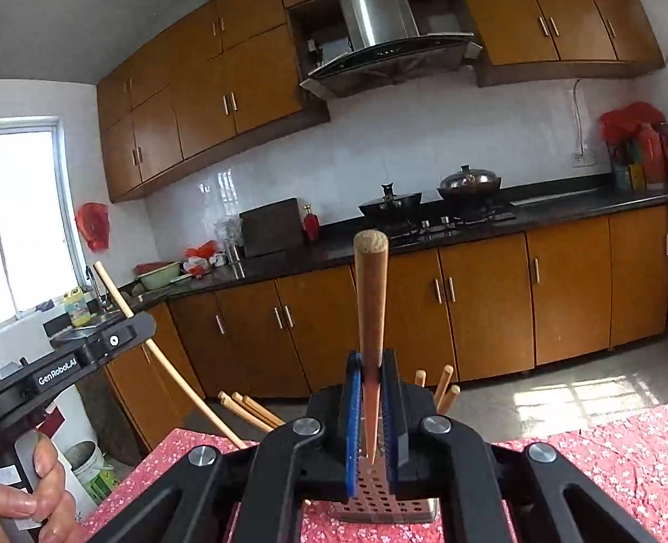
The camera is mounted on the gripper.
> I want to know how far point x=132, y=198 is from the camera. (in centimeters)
218.5
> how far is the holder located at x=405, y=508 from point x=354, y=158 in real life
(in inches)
71.4
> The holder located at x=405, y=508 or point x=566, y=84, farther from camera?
point x=566, y=84
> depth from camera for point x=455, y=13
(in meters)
1.429
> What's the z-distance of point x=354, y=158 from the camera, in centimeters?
188.1
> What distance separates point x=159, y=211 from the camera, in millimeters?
2392
